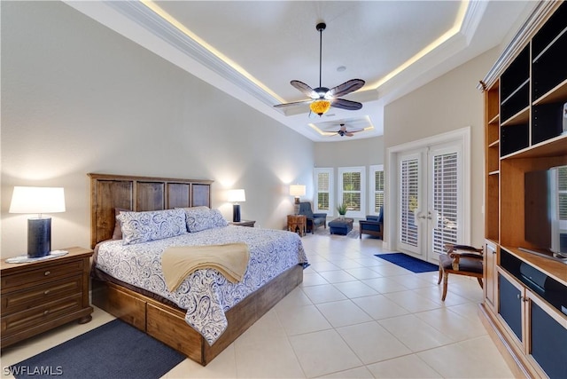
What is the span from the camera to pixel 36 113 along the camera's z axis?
7.82 ft

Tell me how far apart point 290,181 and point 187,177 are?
12.1ft

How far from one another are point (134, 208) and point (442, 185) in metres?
4.83

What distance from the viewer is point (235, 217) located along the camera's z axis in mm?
4641

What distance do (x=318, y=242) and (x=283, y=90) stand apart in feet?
12.2

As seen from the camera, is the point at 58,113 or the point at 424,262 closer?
the point at 58,113

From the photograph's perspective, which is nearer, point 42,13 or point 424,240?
point 42,13

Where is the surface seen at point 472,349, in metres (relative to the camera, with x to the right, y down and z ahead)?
(1.58, 1.33, 1.97)

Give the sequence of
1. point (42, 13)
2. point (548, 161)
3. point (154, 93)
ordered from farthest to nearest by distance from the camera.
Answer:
point (154, 93), point (42, 13), point (548, 161)

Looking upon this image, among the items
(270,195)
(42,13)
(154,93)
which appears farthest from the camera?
(270,195)

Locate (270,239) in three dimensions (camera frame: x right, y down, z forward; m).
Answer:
(-0.15, 0.59, 2.83)

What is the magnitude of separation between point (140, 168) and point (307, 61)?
9.99 feet

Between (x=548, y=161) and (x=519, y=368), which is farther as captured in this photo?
(x=548, y=161)

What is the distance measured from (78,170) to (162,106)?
144cm

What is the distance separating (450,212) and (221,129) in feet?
14.2

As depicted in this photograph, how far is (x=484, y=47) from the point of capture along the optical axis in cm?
315

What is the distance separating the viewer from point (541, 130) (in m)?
1.69

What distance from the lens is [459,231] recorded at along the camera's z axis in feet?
12.2

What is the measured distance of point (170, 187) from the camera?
12.0 ft

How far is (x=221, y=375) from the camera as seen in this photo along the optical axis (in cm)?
170

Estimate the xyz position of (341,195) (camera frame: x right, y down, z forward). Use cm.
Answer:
(224, 24, 910)

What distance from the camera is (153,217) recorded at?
291 cm

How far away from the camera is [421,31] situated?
3.16 metres
